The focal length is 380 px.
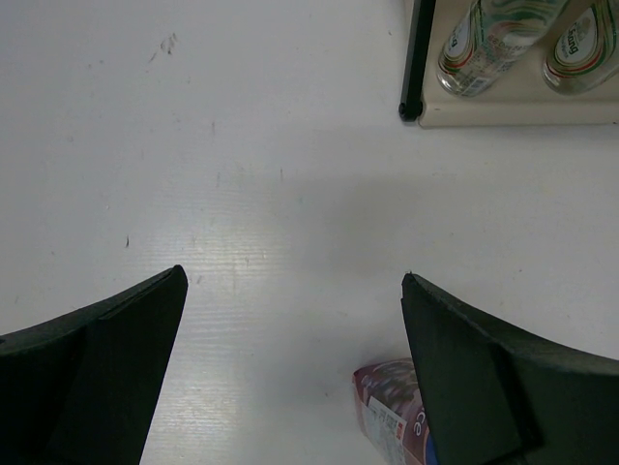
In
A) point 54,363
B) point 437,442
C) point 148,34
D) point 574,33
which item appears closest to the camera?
point 54,363

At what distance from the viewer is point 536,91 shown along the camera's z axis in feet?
1.31

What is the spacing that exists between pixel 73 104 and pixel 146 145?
0.288 feet

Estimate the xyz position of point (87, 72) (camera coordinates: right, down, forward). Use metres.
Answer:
(-0.231, -0.170, 0.392)

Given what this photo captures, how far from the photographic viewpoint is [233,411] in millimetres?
350

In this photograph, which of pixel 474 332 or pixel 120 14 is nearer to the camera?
pixel 474 332

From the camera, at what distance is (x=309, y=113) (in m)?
0.40

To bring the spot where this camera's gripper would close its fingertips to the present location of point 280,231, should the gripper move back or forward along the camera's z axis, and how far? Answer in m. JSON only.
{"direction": "forward", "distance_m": 0.231}

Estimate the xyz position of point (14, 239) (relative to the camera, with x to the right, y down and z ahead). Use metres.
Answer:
(-0.281, 0.005, 0.359)

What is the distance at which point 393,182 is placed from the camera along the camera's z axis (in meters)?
0.40

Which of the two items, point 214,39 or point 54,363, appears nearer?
point 54,363

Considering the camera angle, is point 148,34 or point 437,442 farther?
point 148,34

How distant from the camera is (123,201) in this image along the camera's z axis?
37.3 centimetres

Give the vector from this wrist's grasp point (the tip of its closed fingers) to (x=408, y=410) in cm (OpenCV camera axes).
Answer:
(6.6, 8.7, 7.6)

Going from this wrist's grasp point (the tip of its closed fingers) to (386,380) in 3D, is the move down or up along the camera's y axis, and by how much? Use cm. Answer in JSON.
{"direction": "down", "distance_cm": 9.6}

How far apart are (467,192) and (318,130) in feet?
0.56

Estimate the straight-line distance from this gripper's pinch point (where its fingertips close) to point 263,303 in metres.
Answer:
0.23

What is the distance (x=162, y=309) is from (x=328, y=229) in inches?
10.62

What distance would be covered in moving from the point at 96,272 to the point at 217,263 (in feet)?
0.38

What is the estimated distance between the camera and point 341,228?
386 mm

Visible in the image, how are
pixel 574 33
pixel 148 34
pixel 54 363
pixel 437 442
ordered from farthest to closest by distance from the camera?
pixel 148 34 → pixel 574 33 → pixel 437 442 → pixel 54 363

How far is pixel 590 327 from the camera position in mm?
390

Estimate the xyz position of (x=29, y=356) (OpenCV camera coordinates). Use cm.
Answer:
(-5.0, 2.2, 6.7)

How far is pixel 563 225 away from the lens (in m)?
0.41

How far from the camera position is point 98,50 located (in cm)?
39.6

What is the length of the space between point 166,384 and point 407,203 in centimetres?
29.4

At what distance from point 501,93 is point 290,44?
0.23 metres
